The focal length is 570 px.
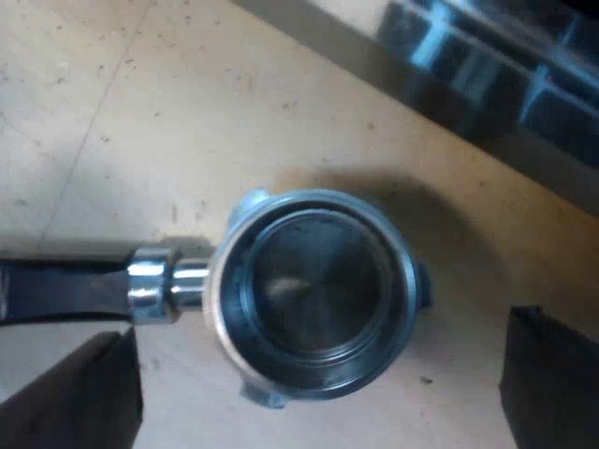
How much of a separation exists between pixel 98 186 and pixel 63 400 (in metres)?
0.138

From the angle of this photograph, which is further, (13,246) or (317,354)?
(13,246)

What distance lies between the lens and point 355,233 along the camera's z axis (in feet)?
0.561

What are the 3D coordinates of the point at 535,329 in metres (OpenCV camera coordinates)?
(0.037, 0.015, 0.093)

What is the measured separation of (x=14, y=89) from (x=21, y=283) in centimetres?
7.1

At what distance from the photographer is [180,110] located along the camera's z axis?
197 millimetres

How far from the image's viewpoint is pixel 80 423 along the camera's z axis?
3.28 inches

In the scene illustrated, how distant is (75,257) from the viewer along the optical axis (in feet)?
0.684

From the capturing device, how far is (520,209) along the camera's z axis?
184 millimetres

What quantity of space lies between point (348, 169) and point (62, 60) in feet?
0.353

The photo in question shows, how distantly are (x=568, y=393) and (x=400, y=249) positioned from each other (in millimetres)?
80

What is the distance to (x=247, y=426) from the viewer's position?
0.207m

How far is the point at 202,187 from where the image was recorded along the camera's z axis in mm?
199

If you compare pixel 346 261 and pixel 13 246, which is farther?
pixel 13 246

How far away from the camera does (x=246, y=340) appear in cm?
16.5

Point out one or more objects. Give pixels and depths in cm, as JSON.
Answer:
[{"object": "holder", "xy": [314, 289], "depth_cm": 18.0}]

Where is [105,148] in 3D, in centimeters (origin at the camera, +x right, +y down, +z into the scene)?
(-7.1, -3.1, 20.3)

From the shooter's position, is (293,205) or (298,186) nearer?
(293,205)
